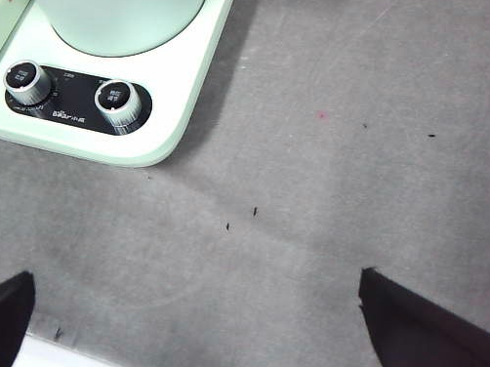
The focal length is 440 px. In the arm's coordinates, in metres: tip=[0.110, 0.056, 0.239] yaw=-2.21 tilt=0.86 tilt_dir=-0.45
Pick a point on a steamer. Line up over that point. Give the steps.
Steamer: at (120, 1)
Going straight down, the gripper lands at: (262, 357)
Error right in the image ≈ -0.083 m
Error up in the image ≈ 0.240 m
Image right, in the arm's axes = (cos(yaw), sin(yaw)) = (cos(-2.21), sin(-2.21)) = (-0.597, -0.803)
Image up, in the arm's axes = (-sin(yaw), cos(yaw)) = (0.803, -0.597)
Move = error right * image right + error up * image up = -0.083 * (-0.597, -0.803) + 0.240 * (0.803, -0.597) = (0.242, -0.077) m
Target = tip + move = (0.110, 0.056) + (0.242, -0.077) = (0.352, -0.021) m
Distance to move = sqrt(0.242^2 + (-0.077)^2) = 0.254 m
Lined up to begin with (within 0.02 m)? 0.254 >= 0.02, so no
